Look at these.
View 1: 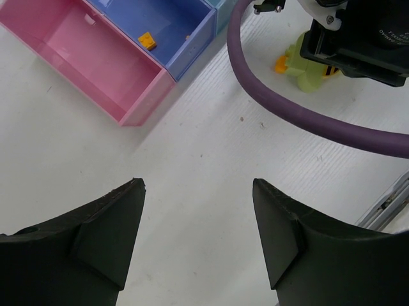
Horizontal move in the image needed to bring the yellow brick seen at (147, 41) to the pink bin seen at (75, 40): left.
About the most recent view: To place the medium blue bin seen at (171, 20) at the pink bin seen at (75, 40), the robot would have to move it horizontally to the left in the image.
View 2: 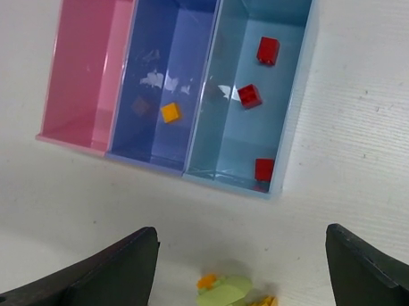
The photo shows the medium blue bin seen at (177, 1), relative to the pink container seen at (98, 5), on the right.
